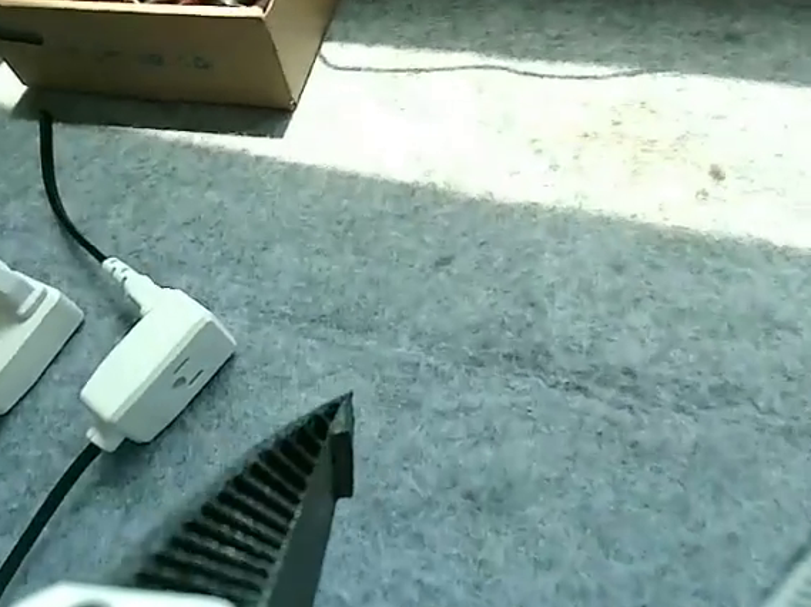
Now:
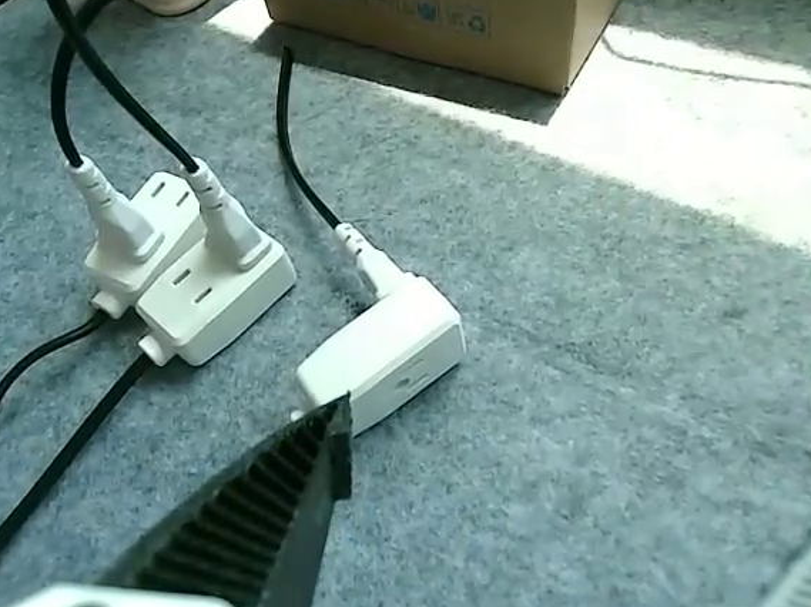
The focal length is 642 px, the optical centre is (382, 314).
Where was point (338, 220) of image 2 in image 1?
[105, 256]
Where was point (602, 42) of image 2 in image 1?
[319, 58]
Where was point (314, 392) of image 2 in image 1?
[99, 410]
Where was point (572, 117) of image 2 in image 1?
[303, 126]
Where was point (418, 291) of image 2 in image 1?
[174, 301]
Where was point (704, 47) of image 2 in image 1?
[400, 48]
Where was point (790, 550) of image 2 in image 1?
[499, 433]
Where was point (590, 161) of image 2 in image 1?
[321, 161]
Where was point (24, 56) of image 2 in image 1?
out of view
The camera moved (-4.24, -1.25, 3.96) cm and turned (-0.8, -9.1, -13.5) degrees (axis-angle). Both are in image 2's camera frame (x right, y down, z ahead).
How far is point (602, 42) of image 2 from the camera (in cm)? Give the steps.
Same point in image 1: (319, 58)
Lens distortion: small
With the camera's turn undone = (319, 58) rotated by (0.8, 9.1, 13.5) degrees = (483, 51)
Shift in x = 483 - 602 = -119 px
Pixels from centre = 483 - 382 = 101 px
Depth = (focal length · move right - pixels from centre · move ahead) / shift = (642 · (-4.24) - 101 · 3.96) / (-119) = (-2722.08 - 399.96) / (-119) = -3122.04 / (-119) = 26.2 cm
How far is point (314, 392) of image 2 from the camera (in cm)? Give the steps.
Same point in image 1: (99, 410)
Lens distortion: small
With the camera's turn undone = (99, 410) rotated by (0.8, 9.1, 13.5) degrees = (201, 343)
Shift in x = 201 - 314 = -113 px
Pixels from centre = 201 - 382 = -181 px
Depth = (focal length · move right - pixels from centre · move ahead) / shift = (642 · (-4.24) - (-181) · 3.96) / (-113) = (-2722.08 - (-716.76)) / (-113) = -2005.32 / (-113) = 17.7 cm
